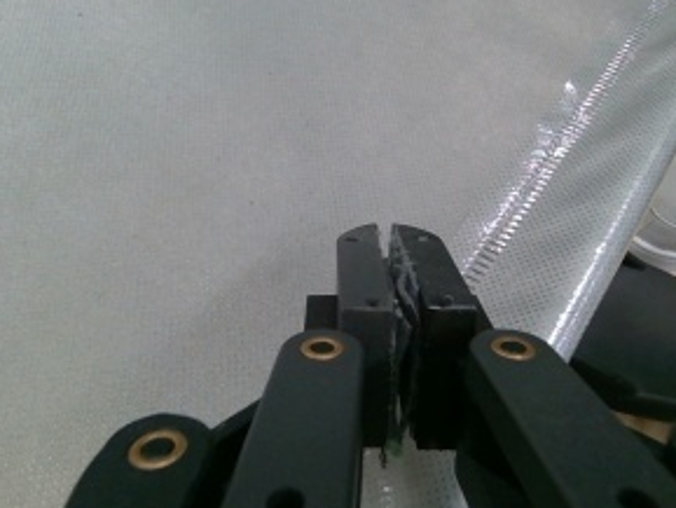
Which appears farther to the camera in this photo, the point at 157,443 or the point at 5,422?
the point at 5,422

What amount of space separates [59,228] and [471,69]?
15.9 centimetres

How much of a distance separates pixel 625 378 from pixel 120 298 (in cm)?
24.9

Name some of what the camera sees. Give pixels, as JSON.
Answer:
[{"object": "mesh", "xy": [132, 158]}]

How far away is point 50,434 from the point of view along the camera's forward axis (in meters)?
0.120

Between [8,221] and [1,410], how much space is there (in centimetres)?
6.7

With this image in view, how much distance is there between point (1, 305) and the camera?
14.5 centimetres

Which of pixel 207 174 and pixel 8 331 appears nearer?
pixel 8 331

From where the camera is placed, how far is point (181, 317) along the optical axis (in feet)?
0.480

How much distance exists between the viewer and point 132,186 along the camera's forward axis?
0.562 ft

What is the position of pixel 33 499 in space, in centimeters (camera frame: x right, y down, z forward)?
(-6.7, 5.4, 10.9)

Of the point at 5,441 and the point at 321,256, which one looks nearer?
the point at 5,441

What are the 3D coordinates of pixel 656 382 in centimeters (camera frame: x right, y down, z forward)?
(16.6, 6.7, 26.3)

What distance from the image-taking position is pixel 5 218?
163 millimetres

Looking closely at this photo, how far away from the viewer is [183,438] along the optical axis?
61 millimetres

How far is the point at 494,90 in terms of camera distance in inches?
7.59

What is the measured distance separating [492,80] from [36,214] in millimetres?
169

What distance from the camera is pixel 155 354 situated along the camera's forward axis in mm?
138
